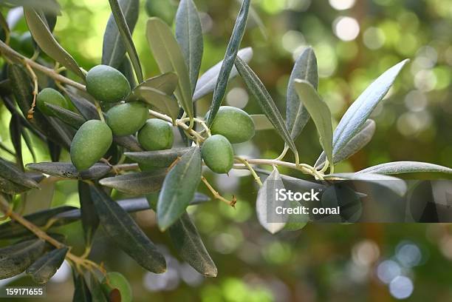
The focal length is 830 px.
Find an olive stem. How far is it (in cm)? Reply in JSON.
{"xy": [218, 195], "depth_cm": 36.9}
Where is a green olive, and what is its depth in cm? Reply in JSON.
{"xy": [90, 143], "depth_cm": 35.1}
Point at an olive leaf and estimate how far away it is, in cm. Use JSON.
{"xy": [170, 59], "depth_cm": 34.1}
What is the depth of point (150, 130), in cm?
36.8
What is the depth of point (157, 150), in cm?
36.3
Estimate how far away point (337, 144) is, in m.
0.393
